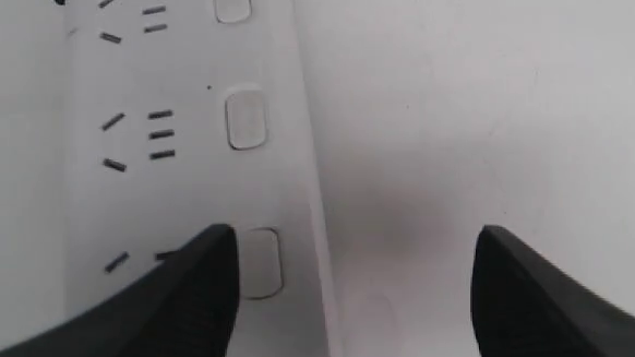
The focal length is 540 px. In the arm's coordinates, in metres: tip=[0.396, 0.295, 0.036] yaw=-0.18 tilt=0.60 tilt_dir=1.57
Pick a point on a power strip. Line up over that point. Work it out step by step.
Power strip: at (190, 139)
Going straight down, the gripper lands at: (367, 285)
Gap right in the image ≈ -0.050 m
Gap up in the image ≈ 0.041 m
Image right, in the arm's axes = (cos(yaw), sin(yaw)) = (cos(-0.18), sin(-0.18)) = (0.984, -0.179)
Image up, in the arm's axes = (-sin(yaw), cos(yaw)) = (0.179, 0.984)
Move = gap right * image right + gap up * image up = -0.050 * (0.984, -0.179) + 0.041 * (0.179, 0.984) = (-0.042, 0.049) m
Goal = tip + move = (0.396, 0.295) + (-0.042, 0.049) = (0.354, 0.344) m
Length of the move = sqrt((-0.042)^2 + 0.049^2) = 0.065 m
Lined up already (within 0.02 m)? 0.065 >= 0.02, so no
